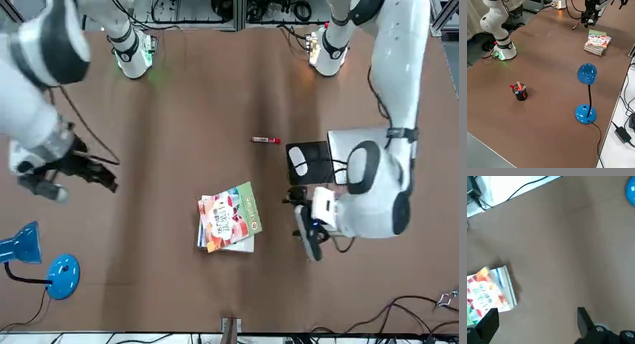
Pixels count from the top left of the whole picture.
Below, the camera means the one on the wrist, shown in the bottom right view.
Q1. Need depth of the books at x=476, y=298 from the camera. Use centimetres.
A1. 52.2 centimetres.

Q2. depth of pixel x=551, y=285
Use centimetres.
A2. 53.9 centimetres.

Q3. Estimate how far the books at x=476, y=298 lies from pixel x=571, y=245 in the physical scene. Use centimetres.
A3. 42.7 centimetres.

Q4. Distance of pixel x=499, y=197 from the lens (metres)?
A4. 0.557 metres.

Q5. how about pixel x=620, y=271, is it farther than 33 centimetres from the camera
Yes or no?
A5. Yes.

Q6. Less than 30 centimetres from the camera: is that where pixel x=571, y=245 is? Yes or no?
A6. No.

